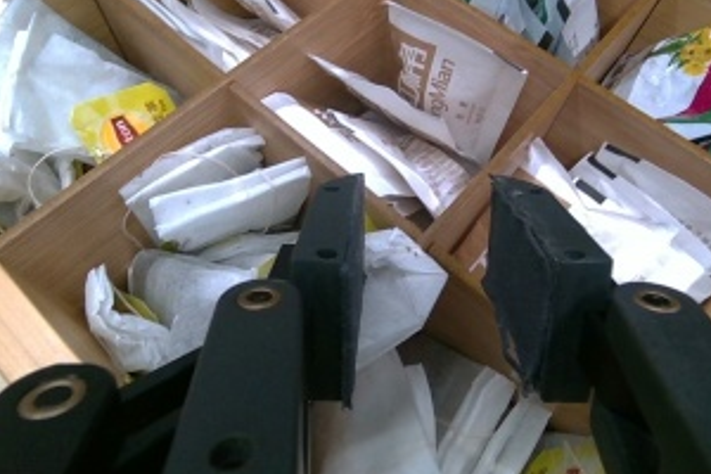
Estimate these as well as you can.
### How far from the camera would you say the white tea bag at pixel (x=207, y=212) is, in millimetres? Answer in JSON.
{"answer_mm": 127}

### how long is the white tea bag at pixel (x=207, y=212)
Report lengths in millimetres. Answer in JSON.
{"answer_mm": 38}

